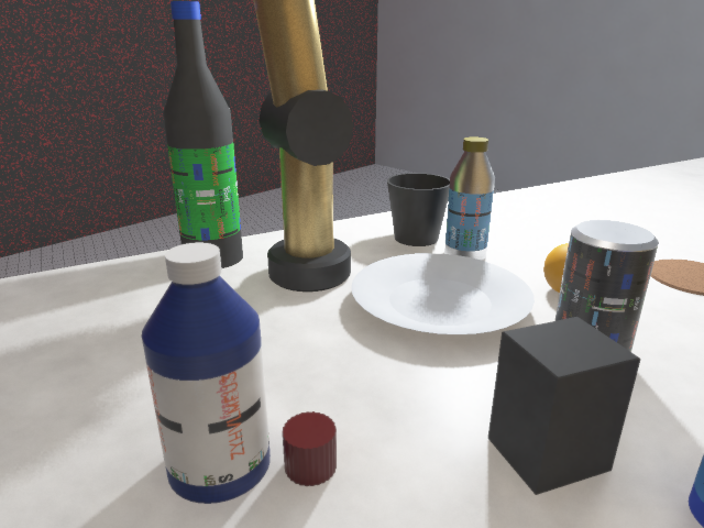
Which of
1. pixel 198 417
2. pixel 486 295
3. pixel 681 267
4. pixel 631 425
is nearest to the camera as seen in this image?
pixel 198 417

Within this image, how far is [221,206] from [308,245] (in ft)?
0.402

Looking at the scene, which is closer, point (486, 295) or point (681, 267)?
point (486, 295)

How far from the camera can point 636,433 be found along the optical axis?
0.391 m

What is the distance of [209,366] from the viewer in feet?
0.963

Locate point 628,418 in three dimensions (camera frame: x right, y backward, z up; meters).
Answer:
(0.213, -0.406, -0.119)

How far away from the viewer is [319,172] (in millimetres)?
569

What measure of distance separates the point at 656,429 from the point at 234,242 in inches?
19.11

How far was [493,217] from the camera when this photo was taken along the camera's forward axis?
0.847m

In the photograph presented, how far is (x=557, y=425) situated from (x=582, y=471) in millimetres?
55

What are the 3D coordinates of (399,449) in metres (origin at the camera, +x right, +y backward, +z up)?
(0.034, -0.376, -0.132)

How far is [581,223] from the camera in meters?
0.451

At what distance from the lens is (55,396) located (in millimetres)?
430

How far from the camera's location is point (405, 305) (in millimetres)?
565

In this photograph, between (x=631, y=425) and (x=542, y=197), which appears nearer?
(x=631, y=425)

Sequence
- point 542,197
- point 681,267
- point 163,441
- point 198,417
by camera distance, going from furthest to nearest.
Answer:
point 542,197
point 681,267
point 163,441
point 198,417

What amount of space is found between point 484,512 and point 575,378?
0.331 feet

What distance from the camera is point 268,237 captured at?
2.507ft

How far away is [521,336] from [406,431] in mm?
116

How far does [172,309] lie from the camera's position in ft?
0.969

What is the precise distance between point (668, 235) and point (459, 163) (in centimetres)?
35.8

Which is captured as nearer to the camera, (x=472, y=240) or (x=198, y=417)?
(x=198, y=417)

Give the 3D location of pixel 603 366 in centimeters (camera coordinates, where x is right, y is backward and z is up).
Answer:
(14.8, -31.2, -6.1)
